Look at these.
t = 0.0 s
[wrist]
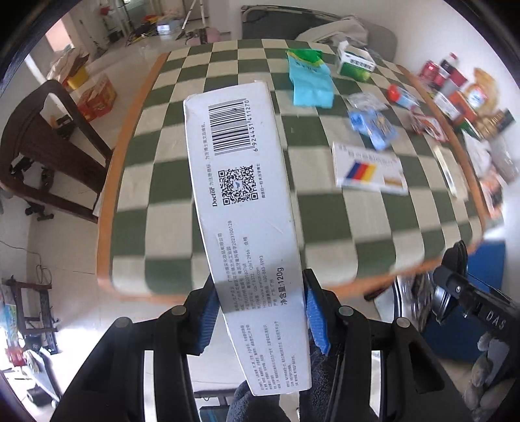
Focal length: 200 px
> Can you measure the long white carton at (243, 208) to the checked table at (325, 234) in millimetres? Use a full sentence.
The real-world distance between the long white carton at (243, 208) and the checked table at (325, 234) is approximately 212mm.
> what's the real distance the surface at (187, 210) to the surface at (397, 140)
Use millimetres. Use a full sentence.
Taking depth into account, the surface at (187, 210) and the surface at (397, 140) are 449mm apart.
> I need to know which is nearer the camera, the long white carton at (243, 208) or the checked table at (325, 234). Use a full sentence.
Between the long white carton at (243, 208) and the checked table at (325, 234), the one more in the foreground is the long white carton.
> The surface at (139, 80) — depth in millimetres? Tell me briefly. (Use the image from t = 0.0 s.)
Measured from the camera, the surface at (139, 80) is 1387mm away.
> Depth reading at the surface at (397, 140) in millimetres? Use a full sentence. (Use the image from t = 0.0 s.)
Judging by eye, the surface at (397, 140) is 342mm from the camera.
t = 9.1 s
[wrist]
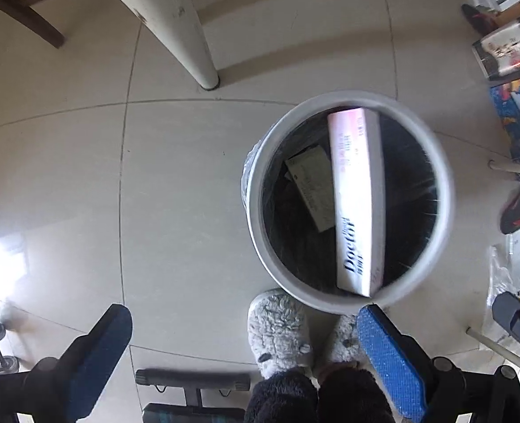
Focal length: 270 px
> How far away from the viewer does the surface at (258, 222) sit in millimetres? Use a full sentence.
Along the camera's viewing axis, the surface at (258, 222) is 279mm out.
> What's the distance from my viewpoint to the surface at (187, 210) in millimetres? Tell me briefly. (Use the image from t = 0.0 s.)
The surface at (187, 210) sits 280mm from the camera.
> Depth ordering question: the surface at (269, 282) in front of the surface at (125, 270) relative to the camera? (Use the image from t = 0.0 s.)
yep
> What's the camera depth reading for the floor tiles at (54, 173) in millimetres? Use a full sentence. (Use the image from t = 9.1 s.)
The z-distance from the camera to the floor tiles at (54, 173) is 539mm.
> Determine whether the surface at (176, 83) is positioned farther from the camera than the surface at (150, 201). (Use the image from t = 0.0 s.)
yep
